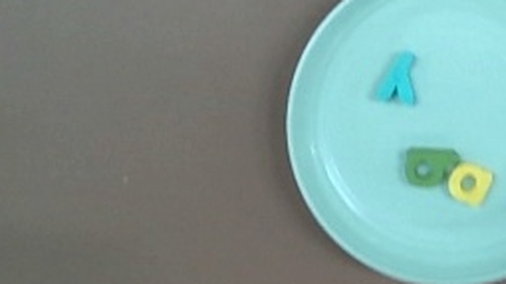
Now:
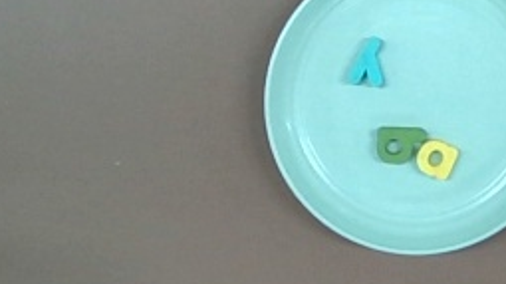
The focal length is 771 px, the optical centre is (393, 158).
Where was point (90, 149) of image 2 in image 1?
[96, 164]
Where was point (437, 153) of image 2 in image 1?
[470, 178]
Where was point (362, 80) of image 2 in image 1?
[392, 97]
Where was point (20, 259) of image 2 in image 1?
[19, 279]
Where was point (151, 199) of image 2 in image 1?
[161, 219]
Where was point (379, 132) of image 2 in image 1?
[409, 153]
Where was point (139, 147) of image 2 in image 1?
[150, 163]
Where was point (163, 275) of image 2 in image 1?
out of view
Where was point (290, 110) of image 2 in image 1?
[314, 128]
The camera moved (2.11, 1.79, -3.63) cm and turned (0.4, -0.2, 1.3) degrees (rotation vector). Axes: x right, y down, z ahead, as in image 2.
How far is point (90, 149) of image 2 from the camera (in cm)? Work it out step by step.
In image 1: (96, 164)
Lens distortion: small
With the camera's turn undone = (96, 164) rotated by (-0.4, 0.2, -1.3) degrees = (99, 176)
Parallax in y = 176 - 149 = 27 px
Pixels from centre = 176 - 158 = 18 px
Depth = (focal length * move down - pixels from centre * move ahead) / parallax = (771 * 1.79 - 18 * (-3.63)) / 27 = (1380.09 - (-65.34)) / 27 = 1445.43 / 27 = 53.5 cm
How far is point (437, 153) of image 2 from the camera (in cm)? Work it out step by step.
In image 1: (470, 178)
Lens distortion: small
With the camera's turn undone = (470, 178) rotated by (-0.4, 0.2, -1.3) degrees = (473, 182)
Parallax in x = 473 - 437 = 36 px
Pixels from centre = 473 - 393 = 80 px
Depth = (focal length * move right - pixels from centre * move ahead) / parallax = (771 * 2.11 - 80 * (-3.63)) / 36 = (1626.81 - (-290.4)) / 36 = 1917.21 / 36 = 53.3 cm
